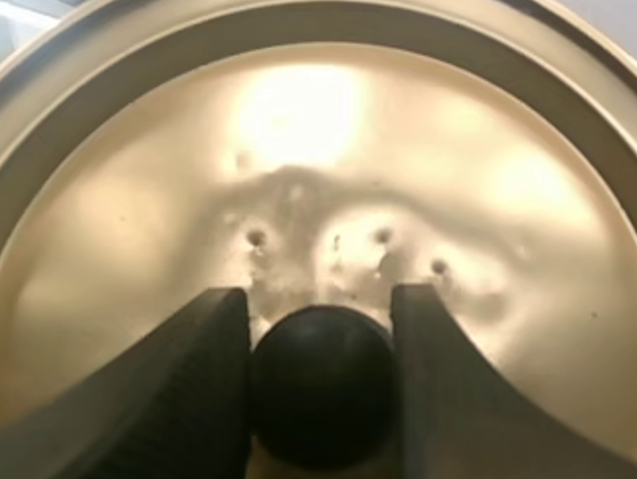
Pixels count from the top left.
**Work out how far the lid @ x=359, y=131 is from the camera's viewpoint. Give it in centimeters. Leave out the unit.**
14.7

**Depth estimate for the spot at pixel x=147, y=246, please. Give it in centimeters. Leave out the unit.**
14.8

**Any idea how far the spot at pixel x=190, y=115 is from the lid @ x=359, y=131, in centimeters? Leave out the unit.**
3.2

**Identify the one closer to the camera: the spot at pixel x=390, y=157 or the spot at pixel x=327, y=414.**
spot at pixel x=327, y=414

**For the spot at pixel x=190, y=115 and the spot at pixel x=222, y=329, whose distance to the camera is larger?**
spot at pixel x=190, y=115

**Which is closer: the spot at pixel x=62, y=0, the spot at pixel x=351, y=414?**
spot at pixel x=351, y=414

